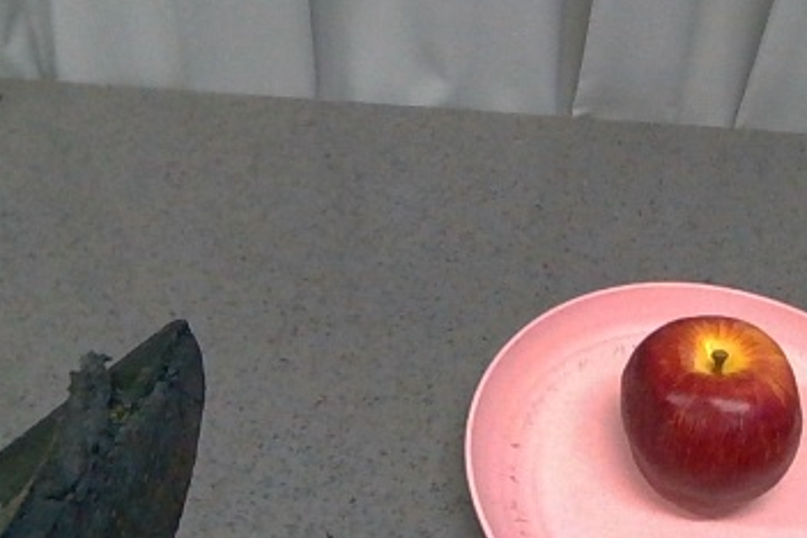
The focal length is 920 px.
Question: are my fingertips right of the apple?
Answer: no

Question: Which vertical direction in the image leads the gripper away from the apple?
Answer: up

